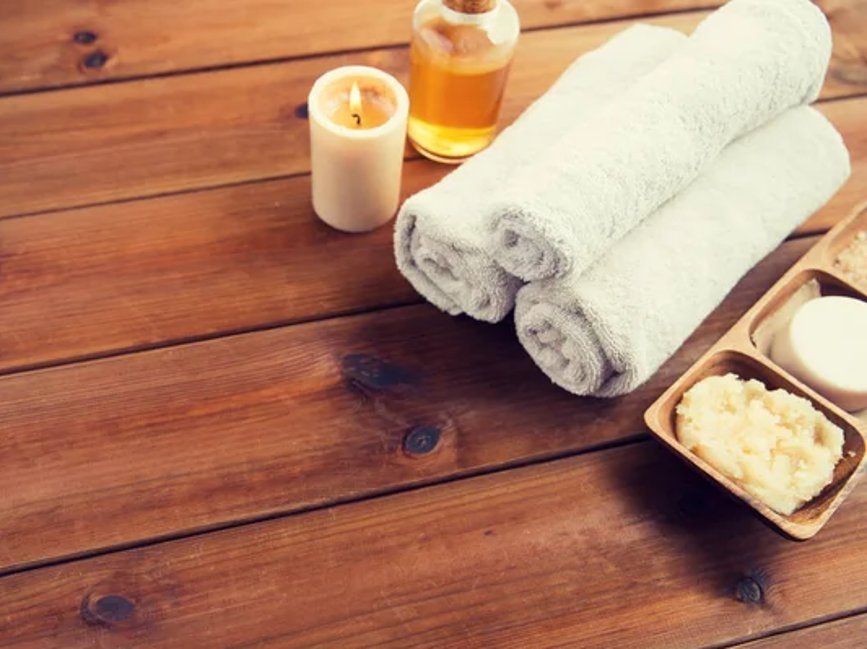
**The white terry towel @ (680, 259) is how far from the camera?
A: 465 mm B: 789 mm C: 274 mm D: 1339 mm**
B

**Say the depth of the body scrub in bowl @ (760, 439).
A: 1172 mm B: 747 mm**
B

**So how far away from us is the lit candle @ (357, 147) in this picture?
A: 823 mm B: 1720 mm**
A

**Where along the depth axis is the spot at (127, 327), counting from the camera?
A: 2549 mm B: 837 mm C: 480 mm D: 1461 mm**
B

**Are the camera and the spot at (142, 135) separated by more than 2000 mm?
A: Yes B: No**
B

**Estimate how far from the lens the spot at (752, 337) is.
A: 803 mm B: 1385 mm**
A

